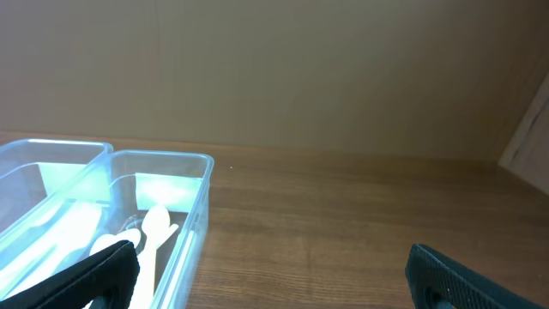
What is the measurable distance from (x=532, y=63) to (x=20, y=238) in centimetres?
86.9

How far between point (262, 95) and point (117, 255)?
20.55 inches

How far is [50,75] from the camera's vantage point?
1.859ft

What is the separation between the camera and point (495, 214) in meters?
0.456

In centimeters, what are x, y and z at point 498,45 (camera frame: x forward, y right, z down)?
(53.1, 43.7, -20.7)

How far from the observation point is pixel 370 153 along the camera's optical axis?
0.639 metres

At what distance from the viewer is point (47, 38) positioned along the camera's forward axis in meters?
0.534

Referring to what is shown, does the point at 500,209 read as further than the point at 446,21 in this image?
No

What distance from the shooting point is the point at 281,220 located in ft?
1.331

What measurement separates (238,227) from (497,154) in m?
0.628

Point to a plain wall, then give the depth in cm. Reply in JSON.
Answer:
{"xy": [299, 69], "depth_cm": 55.7}

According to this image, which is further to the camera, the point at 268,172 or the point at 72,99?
the point at 72,99

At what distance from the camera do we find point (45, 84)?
57.6cm

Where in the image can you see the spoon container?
(193, 224)

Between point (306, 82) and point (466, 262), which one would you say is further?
point (306, 82)

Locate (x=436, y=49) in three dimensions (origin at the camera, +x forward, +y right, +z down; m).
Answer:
(0.536, 0.319, -0.202)

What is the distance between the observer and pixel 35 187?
14.84 inches

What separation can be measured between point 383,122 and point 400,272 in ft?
1.171

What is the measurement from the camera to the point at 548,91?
54.7cm
